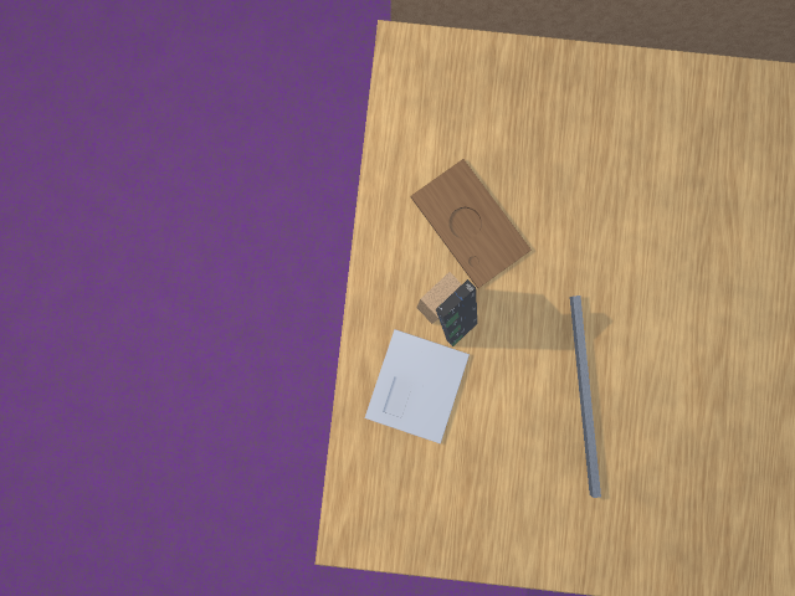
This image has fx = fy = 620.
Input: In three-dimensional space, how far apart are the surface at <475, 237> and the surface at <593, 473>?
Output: 35.5 cm
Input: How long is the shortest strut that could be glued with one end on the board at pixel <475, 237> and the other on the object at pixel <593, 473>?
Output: 8.4 cm
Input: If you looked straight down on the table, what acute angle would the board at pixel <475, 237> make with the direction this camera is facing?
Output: 36 degrees
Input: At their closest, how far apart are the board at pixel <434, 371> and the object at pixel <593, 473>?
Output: 14.7 cm
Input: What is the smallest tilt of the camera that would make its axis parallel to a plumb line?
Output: 5 degrees
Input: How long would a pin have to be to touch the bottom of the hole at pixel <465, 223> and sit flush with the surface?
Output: 0.7 cm
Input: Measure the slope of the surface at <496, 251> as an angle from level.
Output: 0 degrees
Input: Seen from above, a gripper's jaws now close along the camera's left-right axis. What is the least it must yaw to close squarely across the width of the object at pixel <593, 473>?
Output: 4 degrees
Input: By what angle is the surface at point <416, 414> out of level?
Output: 0 degrees
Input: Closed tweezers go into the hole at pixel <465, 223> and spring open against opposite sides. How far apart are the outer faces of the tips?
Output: 4.6 cm
